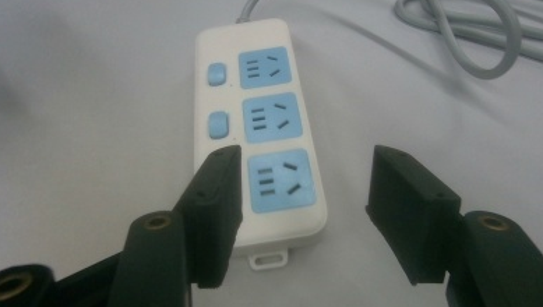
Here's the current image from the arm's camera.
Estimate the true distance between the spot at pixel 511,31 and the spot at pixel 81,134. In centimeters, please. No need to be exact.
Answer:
30
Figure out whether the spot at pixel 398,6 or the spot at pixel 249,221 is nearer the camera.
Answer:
spot at pixel 249,221
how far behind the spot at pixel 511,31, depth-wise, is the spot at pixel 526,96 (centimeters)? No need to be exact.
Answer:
4
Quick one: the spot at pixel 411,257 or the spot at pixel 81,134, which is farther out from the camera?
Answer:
spot at pixel 81,134
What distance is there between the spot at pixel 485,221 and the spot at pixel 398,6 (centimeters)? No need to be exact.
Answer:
25
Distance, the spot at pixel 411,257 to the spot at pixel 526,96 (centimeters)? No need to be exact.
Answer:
21
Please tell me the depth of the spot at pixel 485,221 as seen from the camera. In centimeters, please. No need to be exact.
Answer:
7
